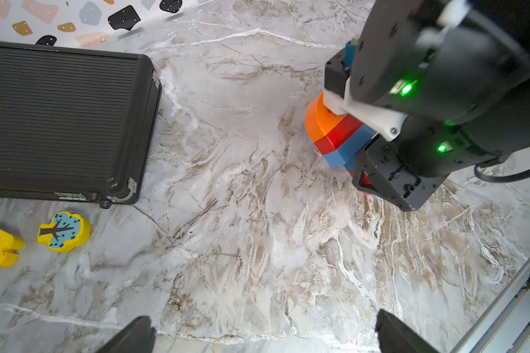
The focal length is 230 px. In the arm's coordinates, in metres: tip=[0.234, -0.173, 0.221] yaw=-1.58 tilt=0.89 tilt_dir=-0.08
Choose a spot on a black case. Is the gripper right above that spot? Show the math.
Black case: at (51, 112)
Going straight down, the gripper lands at: (250, 311)
Offset right in the image ≈ -0.266 m
Offset up in the image ≈ 0.223 m
Image right, in the arm's axes = (cos(yaw), sin(yaw)) = (cos(-1.58), sin(-1.58)) = (-0.009, -1.000)
Image up, in the arm's axes = (-sin(yaw), cos(yaw)) = (1.000, -0.009)
Move = offset right * image right + offset up * image up = -0.266 * (-0.009, -1.000) + 0.223 * (1.000, -0.009) = (0.225, 0.264) m
Goal = tip + move = (0.234, -0.173) + (0.225, 0.264) = (0.459, 0.091) m
Length of the move = sqrt(0.225^2 + 0.264^2) = 0.347 m
Lined up (within 0.02 m)? 0.347 >= 0.02, so no
